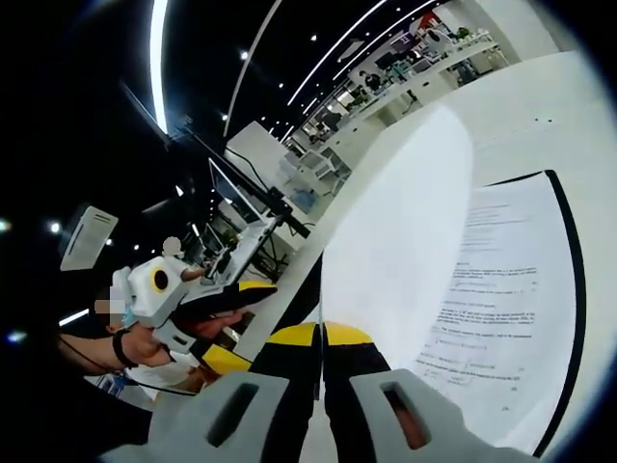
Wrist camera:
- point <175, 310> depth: 7.7 inches
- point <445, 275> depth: 7.3 inches
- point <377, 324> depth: 8.5 inches
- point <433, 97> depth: 58.6 inches
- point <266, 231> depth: 20.2 inches
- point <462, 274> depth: 6.6 inches
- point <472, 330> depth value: 4.8 inches
